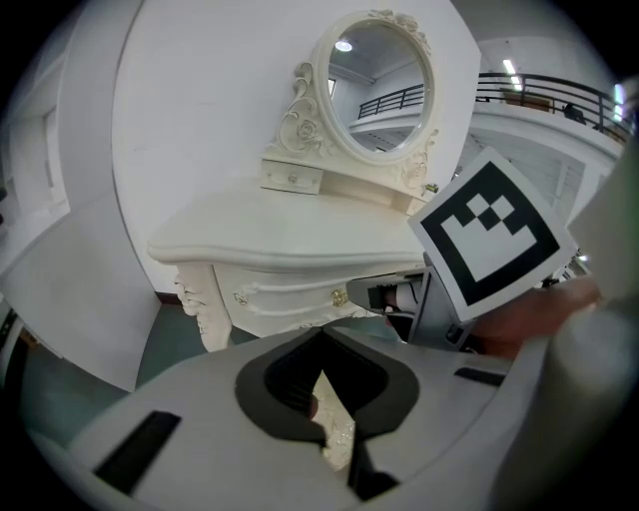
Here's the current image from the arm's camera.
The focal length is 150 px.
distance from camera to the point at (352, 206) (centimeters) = 44
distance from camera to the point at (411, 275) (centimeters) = 9
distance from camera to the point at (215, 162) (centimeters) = 40
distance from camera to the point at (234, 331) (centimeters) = 29
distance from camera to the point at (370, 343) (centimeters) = 8
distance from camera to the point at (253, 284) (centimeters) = 19
